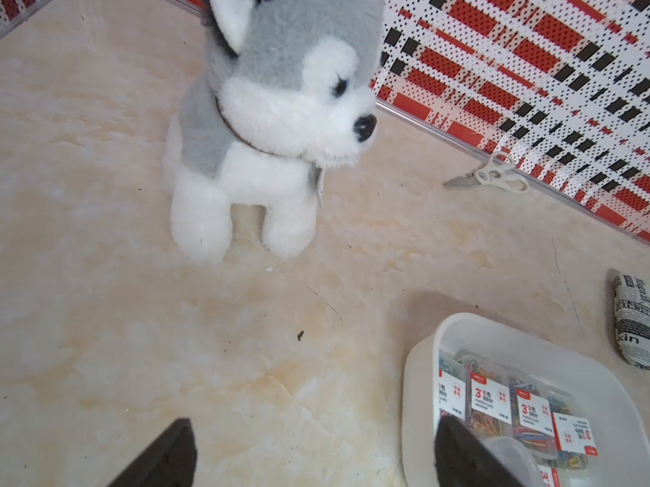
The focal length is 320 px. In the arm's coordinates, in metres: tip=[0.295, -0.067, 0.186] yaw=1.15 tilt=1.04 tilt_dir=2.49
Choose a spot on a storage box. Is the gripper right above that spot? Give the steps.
Storage box: at (617, 405)
Spot straight below the gripper: (229, 445)
Gap right in the image ~ 0.381 m
Gap up in the image ~ 0.034 m
Image right, in the arm's axes = (cos(yaw), sin(yaw)) = (cos(1.15), sin(1.15)) = (0.408, 0.913)
Image up, in the arm's axes = (-sin(yaw), cos(yaw)) = (-0.913, 0.408)
Move = gap right * image right + gap up * image up = 0.381 * (0.408, 0.913) + 0.034 * (-0.913, 0.408) = (0.124, 0.362) m
New position = tip + move = (0.295, -0.067) + (0.124, 0.362) = (0.419, 0.295) m
Distance to move = sqrt(0.124**2 + 0.362**2) = 0.383 m
Lined up (within 0.02 m)? 0.383 >= 0.02, so no
